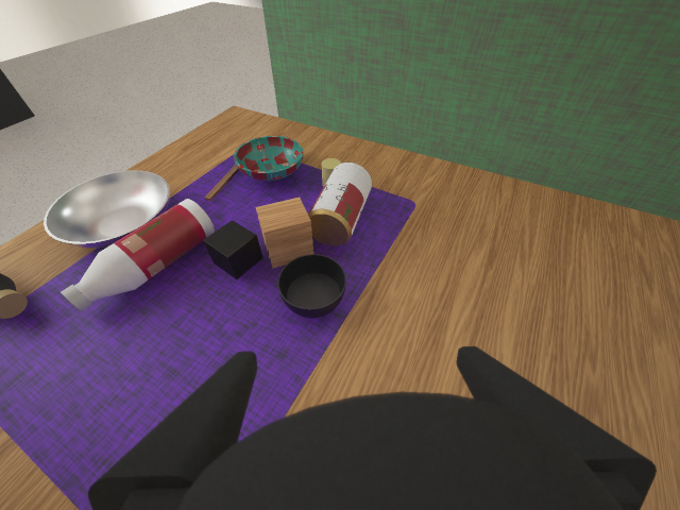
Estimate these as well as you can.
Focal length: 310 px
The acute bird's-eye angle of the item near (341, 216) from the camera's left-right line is 72°.
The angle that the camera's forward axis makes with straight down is 41°.
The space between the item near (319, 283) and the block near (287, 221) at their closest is 20 millimeters.
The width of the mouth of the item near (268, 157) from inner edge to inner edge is 110 millimeters.
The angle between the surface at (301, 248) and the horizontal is 90°.
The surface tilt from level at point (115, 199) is 33°.
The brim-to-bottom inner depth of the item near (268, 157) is 30 millimeters.
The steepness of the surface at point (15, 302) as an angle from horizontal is 90°.
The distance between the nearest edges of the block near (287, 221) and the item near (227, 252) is 8 millimeters.
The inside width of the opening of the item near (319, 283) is 78 millimeters.
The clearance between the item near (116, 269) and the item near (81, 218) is 7 millimeters.
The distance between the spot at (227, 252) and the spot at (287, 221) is 80 millimeters.
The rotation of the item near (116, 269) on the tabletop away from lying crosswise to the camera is 54°.
